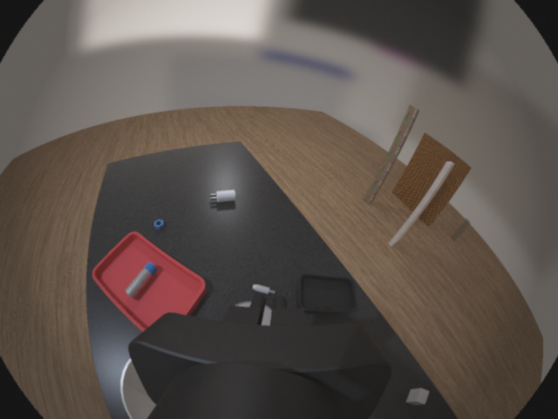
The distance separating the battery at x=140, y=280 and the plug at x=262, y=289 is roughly 0.2 m.
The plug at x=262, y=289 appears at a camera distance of 0.3 m.
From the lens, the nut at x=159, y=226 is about 0.3 m away.
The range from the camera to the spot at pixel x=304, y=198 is 2.0 m.
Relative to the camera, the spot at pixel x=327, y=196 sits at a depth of 2.1 m.
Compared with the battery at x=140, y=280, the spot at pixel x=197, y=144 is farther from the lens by 2.2 m.
